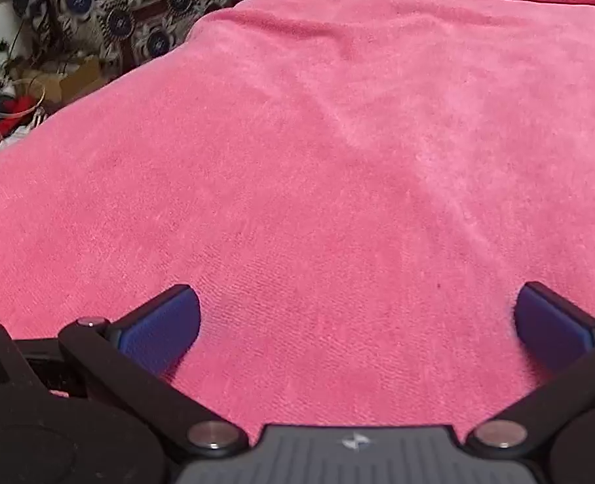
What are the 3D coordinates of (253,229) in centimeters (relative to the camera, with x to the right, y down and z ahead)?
(-1.6, -0.4, 17.6)

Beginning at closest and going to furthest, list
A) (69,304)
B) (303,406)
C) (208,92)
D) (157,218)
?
(303,406)
(69,304)
(157,218)
(208,92)

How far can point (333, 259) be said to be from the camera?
0.533ft

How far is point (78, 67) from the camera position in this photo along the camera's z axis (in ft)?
3.205

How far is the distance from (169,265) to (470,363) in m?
0.103

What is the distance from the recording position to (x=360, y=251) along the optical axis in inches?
6.43

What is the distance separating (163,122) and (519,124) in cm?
17.1

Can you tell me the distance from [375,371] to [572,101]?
0.178 metres

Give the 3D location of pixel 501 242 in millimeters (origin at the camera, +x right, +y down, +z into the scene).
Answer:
(69, 1, 156)

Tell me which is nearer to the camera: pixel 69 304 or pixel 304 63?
pixel 69 304

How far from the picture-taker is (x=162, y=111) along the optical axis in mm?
238

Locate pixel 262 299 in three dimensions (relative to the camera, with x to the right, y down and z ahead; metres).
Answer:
(-0.011, 0.018, 0.154)

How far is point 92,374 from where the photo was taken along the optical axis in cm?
8.1

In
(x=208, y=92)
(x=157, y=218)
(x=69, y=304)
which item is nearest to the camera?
(x=69, y=304)

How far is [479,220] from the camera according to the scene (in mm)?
165

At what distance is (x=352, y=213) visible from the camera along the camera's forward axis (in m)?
0.176

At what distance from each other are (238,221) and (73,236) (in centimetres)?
6.8

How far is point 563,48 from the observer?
0.256 meters

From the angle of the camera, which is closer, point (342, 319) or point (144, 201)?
point (342, 319)

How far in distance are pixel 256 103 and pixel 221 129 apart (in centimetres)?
2.5

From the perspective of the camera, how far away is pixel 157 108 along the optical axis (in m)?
0.239

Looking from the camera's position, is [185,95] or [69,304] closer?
[69,304]

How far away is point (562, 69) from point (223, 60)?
0.650 feet
